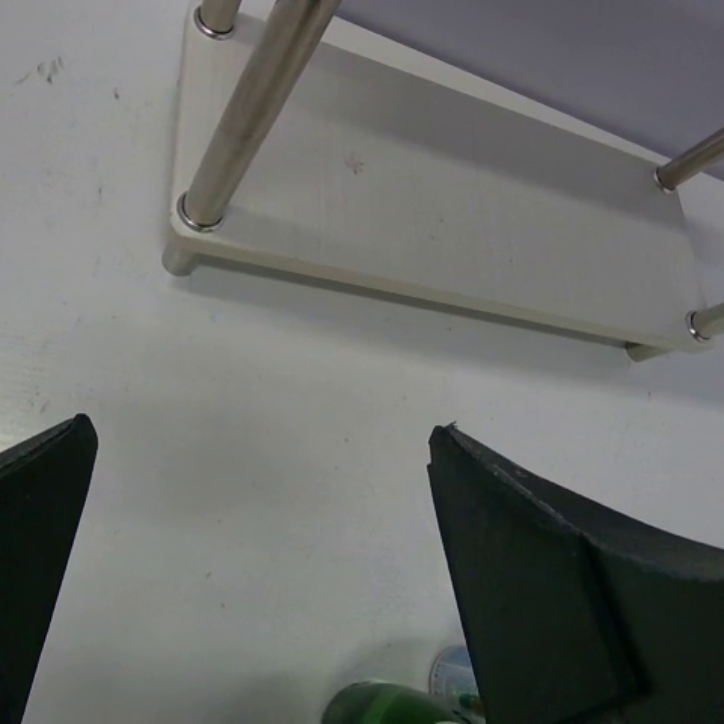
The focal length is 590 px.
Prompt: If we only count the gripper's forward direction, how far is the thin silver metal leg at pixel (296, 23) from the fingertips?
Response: 0.170 metres.

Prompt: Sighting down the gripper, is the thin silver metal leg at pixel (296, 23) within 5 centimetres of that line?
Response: Yes.

